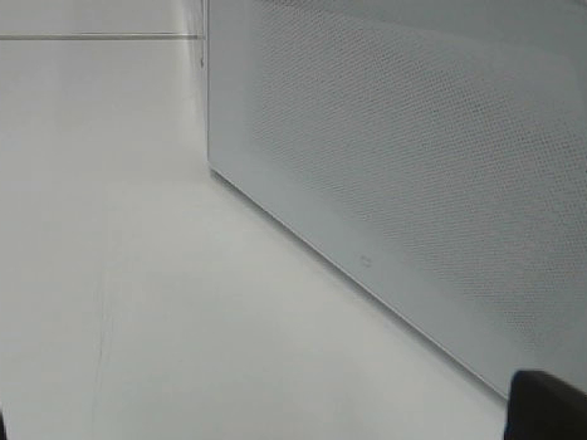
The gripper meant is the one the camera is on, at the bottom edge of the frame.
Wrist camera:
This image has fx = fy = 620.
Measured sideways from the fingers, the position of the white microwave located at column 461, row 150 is 109 millimeters right.
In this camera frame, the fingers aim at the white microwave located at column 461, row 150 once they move up.
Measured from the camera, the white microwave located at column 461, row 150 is 327 millimeters away.
